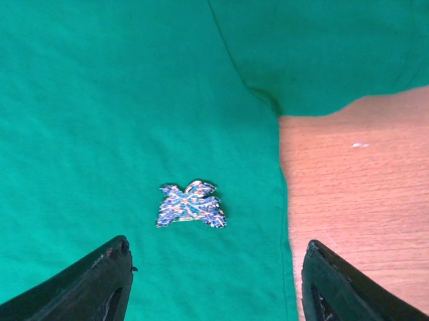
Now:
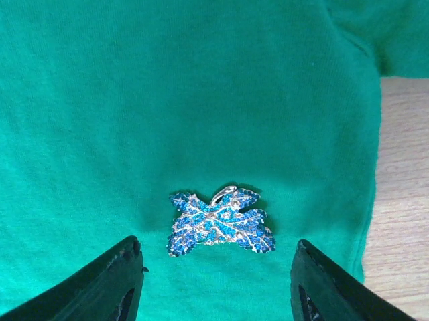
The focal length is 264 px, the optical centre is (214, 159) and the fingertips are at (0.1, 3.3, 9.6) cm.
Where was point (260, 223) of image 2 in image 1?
[216, 206]
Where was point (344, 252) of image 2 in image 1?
[272, 230]
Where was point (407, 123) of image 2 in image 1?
[305, 144]
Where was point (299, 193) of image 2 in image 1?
[240, 187]
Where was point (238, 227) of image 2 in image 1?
[201, 208]
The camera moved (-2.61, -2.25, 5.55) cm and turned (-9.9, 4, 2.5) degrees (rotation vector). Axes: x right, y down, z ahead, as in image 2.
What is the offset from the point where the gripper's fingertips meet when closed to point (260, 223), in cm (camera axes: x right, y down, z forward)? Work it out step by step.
Match in image 1: (216, 206)
Lens distortion: small
With the camera's turn undone = (216, 206) rotated by (9.9, -4, -2.5) degrees = (199, 160)
Disparity in y = 160 - 223 = -63 px
Pixels from centre = 160 - 159 = 1 px
Depth = (focal length * move down - pixels from centre * move ahead) / disparity = (264 * (-2.25) - 1 * 5.55) / (-63) = (-594 - 5.55) / (-63) = -599.55 / (-63) = 9.5 cm
Right of the camera = (x - centre x) * depth / focal length = (260 - 214) * 9.5 / 264 = 1.7 cm
Down from the camera = (y - centre y) * depth / focal length = (223 - 159) * 9.5 / 264 = 2.3 cm
From the fingertips = (right, down, depth) - fingertips = (1.7, 2.3, 9.5) - (0.1, 3.3, 9.6) = (1.6, -1.0, -0.1) cm
Would the fingertips close on that exact spot? yes
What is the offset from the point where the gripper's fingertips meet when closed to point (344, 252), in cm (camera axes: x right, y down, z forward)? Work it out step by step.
Match in image 1: (272, 230)
Lens distortion: small
With the camera's turn undone = (272, 230) rotated by (9.9, -4, -2.5) degrees = (253, 180)
Disparity in x = 253 - 344 = -91 px
Pixels from centre = 253 - 214 = 39 px
Depth = (focal length * move right - pixels from centre * move ahead) / disparity = (264 * (-2.61) - 39 * 5.55) / (-91) = (-689.04 - 216.45) / (-91) = -905.49 / (-91) = 10.0 cm
Right of the camera = (x - centre x) * depth / focal length = (344 - 214) * 10.0 / 264 = 4.9 cm
Down from the camera = (y - centre y) * depth / focal length = (252 - 159) * 10.0 / 264 = 3.5 cm
From the fingertips = (right, down, depth) - fingertips = (4.9, 3.5, 10.0) - (0.1, 3.3, 9.6) = (4.8, 0.2, 0.4) cm
Would the fingertips close on that exact spot? maybe
